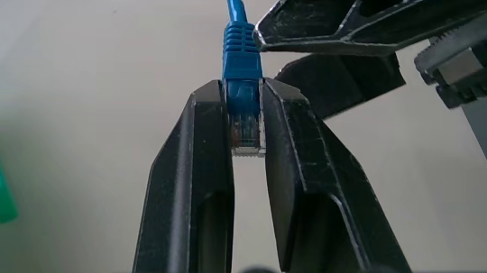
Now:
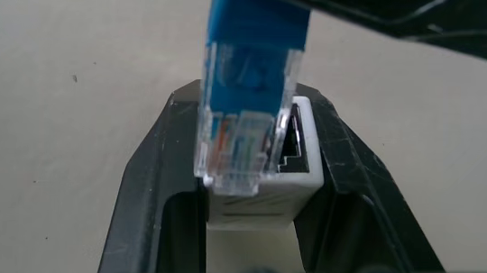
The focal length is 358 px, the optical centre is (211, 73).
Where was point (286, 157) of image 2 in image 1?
on the gripper
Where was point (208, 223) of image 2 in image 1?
on the gripper
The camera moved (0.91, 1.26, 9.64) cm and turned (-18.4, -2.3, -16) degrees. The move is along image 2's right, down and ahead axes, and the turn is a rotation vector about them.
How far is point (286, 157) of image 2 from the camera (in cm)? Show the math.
In image 1: it moves with the camera, so can't triangulate
Depth ≈ 6.5 cm
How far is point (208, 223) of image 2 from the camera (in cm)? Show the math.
In image 1: it moves with the camera, so can't triangulate
Depth ≈ 7.3 cm
